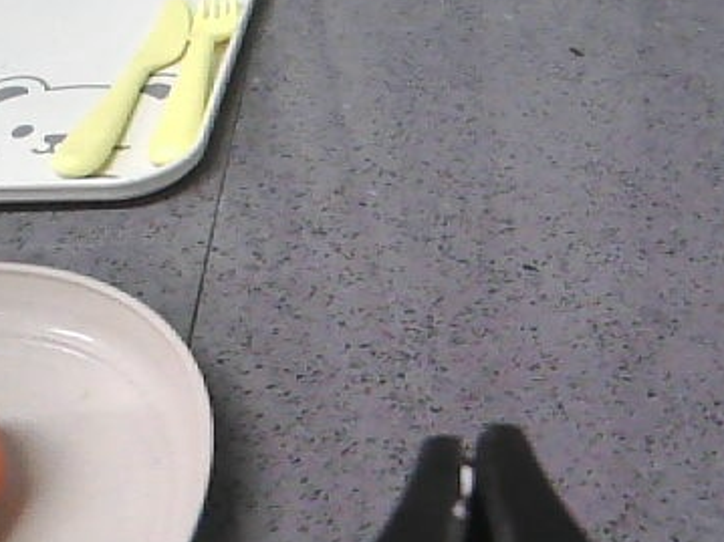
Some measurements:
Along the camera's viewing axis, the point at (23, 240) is 16 inches out.
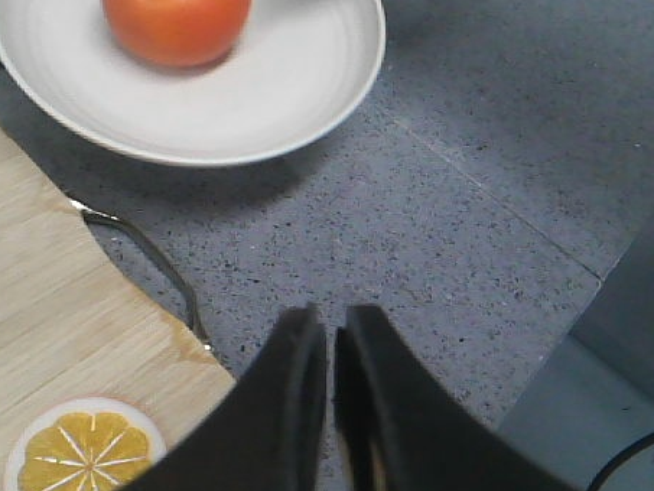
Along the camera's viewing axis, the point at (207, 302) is 14 inches out.
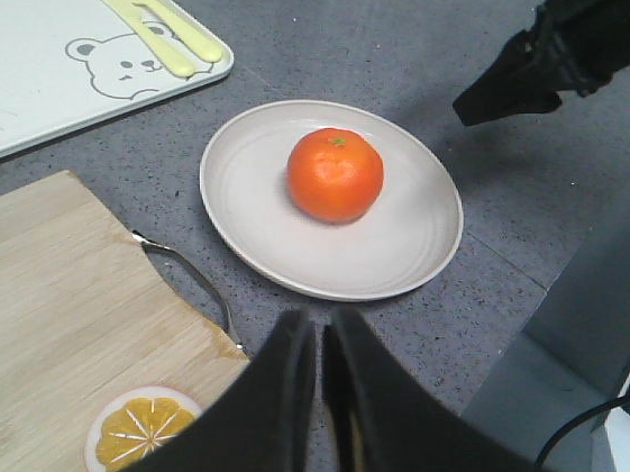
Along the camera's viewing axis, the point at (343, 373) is 4 inches out.
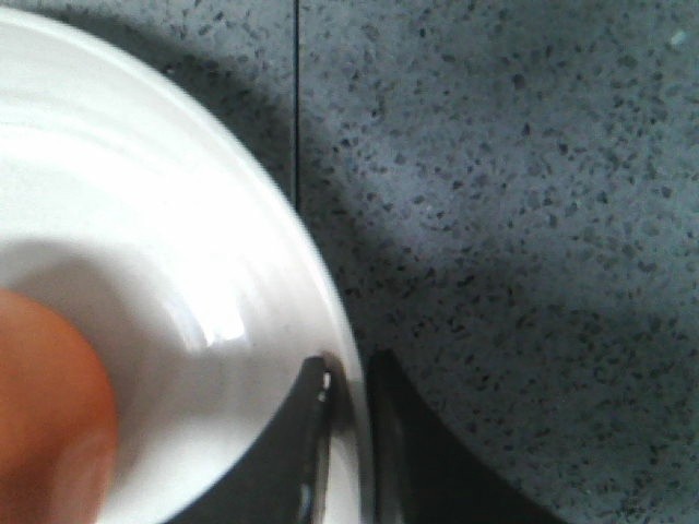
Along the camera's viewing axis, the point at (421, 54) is 5 inches out.
